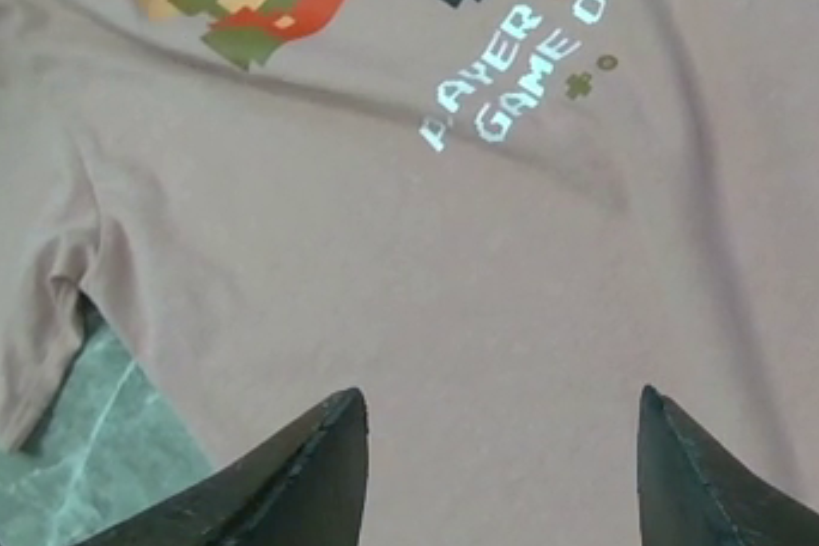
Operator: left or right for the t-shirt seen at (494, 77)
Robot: left
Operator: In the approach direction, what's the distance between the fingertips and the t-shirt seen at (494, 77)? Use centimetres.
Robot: 20.9
